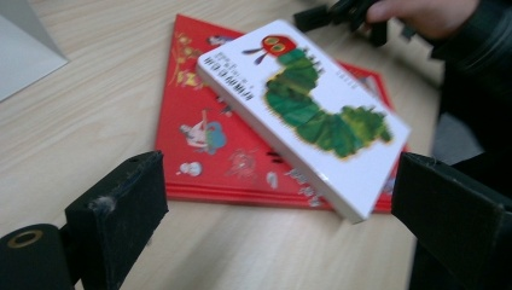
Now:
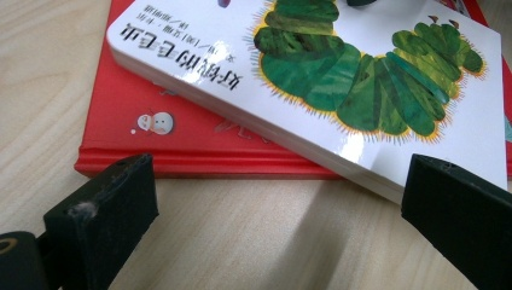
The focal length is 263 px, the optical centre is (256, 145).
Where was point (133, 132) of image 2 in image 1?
[177, 173]
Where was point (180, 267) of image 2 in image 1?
[200, 256]
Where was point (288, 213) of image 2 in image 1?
[264, 227]
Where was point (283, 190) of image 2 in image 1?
[262, 213]
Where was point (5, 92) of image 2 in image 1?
[98, 144]
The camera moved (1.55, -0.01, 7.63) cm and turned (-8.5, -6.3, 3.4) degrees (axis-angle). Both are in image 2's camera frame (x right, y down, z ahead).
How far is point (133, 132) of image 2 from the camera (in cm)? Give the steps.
Same point in image 1: (177, 173)
Lens distortion: small
Without the rotation = (177, 173) rotated by (8.5, 6.3, -3.4) degrees = (209, 137)
Disparity in x = 209 − 133 = 76 px
Pixels from centre = 209 − 256 = -47 px
Depth = (focal length × move right − pixels from centre × move ahead) ÷ disparity = (263 × 1.55 − (-47) × 7.63) ÷ 76 = (407.65 − (-358.61)) ÷ 76 = 766.26 ÷ 76 = 10.1 cm
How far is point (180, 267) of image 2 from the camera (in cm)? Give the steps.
Same point in image 1: (200, 256)
Lens distortion: small
Without the rotation = (200, 256) rotated by (8.5, 6.3, -3.4) degrees = (237, 213)
Disparity in x = 237 − 180 = 57 px
Pixels from centre = 237 − 256 = -19 px
Depth = (focal length × move right − pixels from centre × move ahead) ÷ disparity = (263 × 1.55 − (-19) × 7.63) ÷ 57 = (407.65 − (-144.97)) ÷ 57 = 552.62 ÷ 57 = 9.7 cm
